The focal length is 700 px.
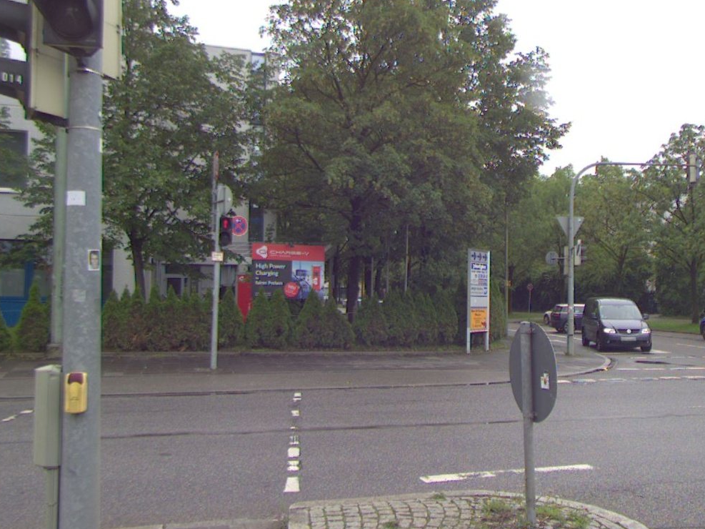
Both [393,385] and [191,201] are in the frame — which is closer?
[393,385]

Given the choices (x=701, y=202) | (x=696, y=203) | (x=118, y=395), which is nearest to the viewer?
(x=118, y=395)

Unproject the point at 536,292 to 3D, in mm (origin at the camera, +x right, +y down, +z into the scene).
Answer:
(19685, 2923, 73530)

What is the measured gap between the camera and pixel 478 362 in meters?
16.3

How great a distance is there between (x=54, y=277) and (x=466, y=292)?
1665cm

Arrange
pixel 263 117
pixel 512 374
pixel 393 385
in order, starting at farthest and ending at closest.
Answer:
pixel 263 117, pixel 393 385, pixel 512 374

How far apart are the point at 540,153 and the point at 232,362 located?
47.9 ft

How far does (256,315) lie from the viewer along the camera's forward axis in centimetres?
1790

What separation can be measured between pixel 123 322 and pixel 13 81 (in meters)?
14.1

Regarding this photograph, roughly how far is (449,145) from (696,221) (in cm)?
1986

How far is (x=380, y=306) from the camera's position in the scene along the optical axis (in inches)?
740

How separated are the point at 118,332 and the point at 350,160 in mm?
6860

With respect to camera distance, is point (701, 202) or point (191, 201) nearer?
point (191, 201)

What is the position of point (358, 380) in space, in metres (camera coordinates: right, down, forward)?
(0.12, 2.14, 13.47)

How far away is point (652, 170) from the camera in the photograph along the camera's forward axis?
39.0m

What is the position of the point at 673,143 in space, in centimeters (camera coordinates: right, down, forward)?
(1793, -648, 3815)

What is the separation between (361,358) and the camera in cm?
1638

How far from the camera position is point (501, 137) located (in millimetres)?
24284

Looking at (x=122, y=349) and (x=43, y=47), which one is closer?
(x=43, y=47)

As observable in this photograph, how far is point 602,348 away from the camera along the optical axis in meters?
22.3

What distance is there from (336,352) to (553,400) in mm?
8044

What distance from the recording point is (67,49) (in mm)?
3659

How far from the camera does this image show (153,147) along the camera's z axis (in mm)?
16860
